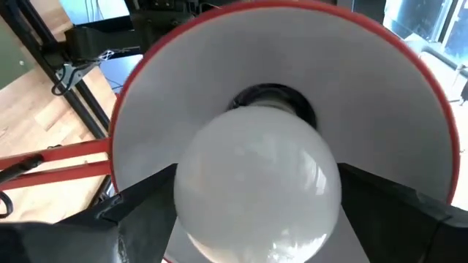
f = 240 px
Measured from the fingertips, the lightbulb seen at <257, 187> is 36 millimetres away.
